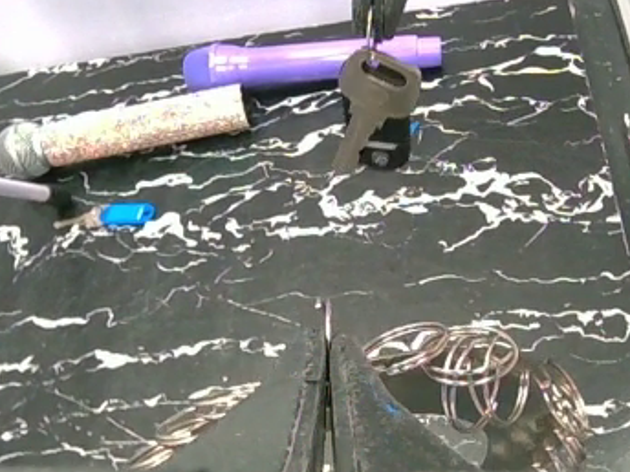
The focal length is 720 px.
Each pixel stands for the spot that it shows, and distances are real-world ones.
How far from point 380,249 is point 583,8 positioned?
33.6 centimetres

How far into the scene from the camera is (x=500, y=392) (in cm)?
42.2

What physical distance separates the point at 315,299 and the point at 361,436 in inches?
16.44

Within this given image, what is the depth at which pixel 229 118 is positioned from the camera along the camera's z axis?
62.6cm

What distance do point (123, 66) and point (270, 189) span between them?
0.28m

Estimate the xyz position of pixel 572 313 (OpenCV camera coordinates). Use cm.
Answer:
(16.3, 4.9, 44.7)

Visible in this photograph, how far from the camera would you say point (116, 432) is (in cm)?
46.9

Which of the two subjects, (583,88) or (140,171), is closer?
(583,88)

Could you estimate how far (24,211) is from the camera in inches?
25.36

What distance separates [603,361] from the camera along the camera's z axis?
0.42m

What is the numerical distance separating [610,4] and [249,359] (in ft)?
1.55

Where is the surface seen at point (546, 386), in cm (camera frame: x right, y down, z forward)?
(13.7, 8.9, 41.8)

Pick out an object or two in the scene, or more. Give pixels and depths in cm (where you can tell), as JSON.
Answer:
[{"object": "purple cylinder", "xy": [314, 59], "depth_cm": 64.6}, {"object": "plain silver key", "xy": [378, 105]}, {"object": "blue-headed key", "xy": [125, 216], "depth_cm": 60.4}, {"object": "microphone-like stick", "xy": [121, 132], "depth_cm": 63.9}]

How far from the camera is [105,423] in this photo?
18.72 inches

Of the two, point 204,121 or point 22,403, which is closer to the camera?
point 22,403

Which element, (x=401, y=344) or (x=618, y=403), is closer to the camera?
(x=618, y=403)

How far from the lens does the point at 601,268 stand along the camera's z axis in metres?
0.46

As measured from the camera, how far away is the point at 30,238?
2.024 ft
